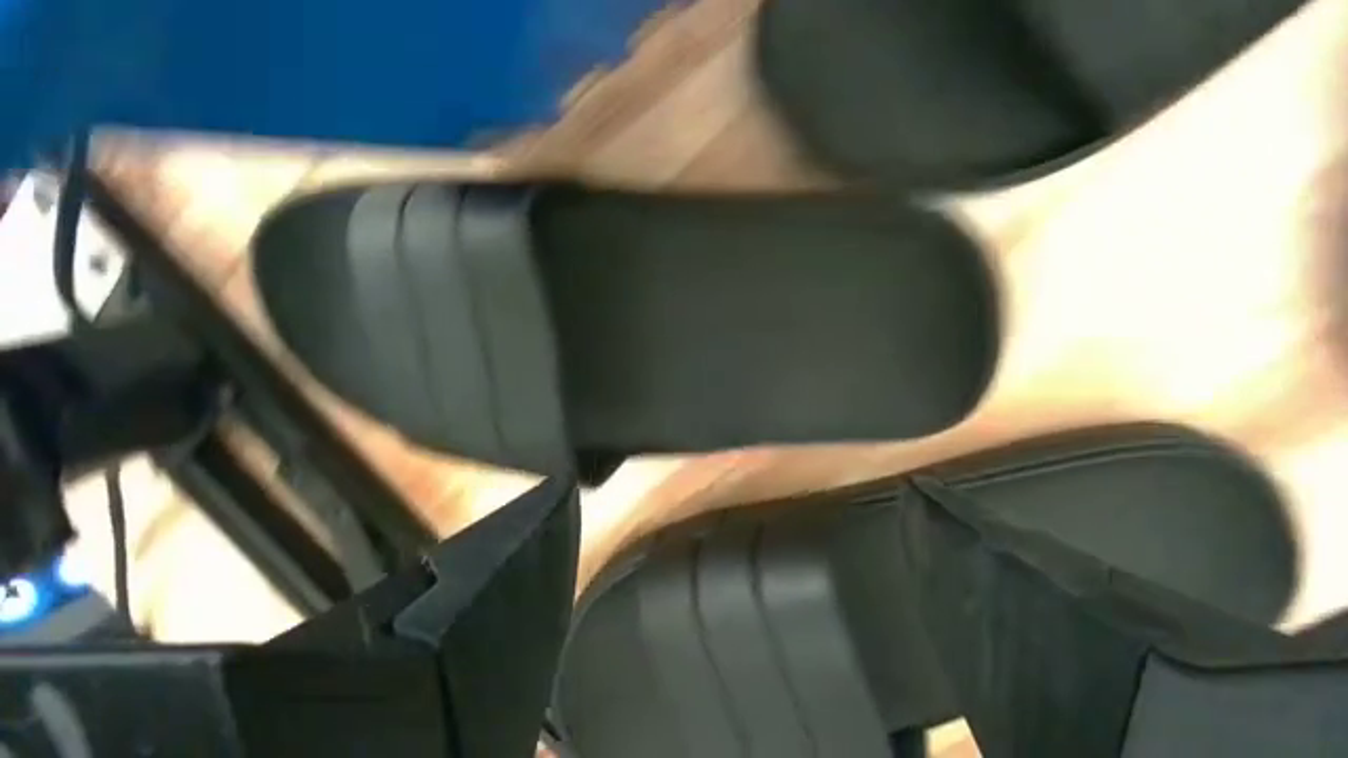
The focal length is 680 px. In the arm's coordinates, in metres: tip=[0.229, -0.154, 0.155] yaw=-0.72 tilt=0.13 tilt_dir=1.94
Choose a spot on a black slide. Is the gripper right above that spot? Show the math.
Black slide: at (569, 327)
Where the gripper would land: (754, 335)
Offset right in the picture ≈ -0.064 m
Offset up in the picture ≈ 0.001 m
Picture right, in the arm's axes = (cos(yaw), sin(yaw)) = (cos(-0.72), sin(-0.72)) = (0.752, -0.659)
Picture up, in the arm's axes = (-sin(yaw), cos(yaw)) = (0.659, 0.752)
Move = offset right * picture right + offset up * picture up = -0.064 * (0.752, -0.659) + 0.001 * (0.659, 0.752) = (-0.047, 0.043) m
Target = tip + move = (0.229, -0.154) + (-0.047, 0.043) = (0.182, -0.111) m
Distance to move = sqrt((-0.047)^2 + 0.043^2) = 0.064 m
Lined up (within 0.02 m)? 0.064 >= 0.02, so no
